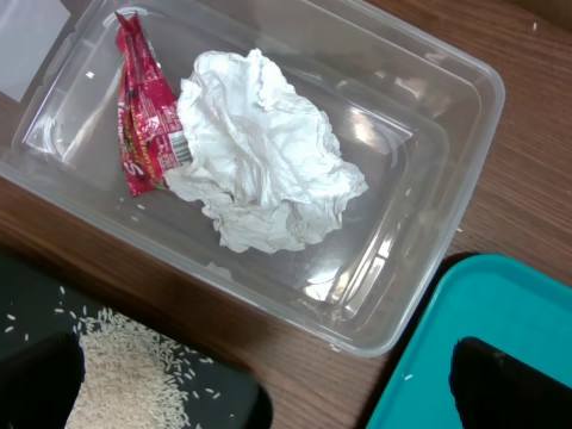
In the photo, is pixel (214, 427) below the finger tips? Yes
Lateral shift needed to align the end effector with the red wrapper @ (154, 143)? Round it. 0.09 m to the left
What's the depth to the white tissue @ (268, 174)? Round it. Approximately 0.29 m
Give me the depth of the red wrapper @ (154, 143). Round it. Approximately 0.30 m
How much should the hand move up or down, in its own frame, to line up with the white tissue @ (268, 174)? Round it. 0.03 m down
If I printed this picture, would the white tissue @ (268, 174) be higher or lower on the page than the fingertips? Higher
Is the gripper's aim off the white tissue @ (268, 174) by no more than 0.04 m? Yes
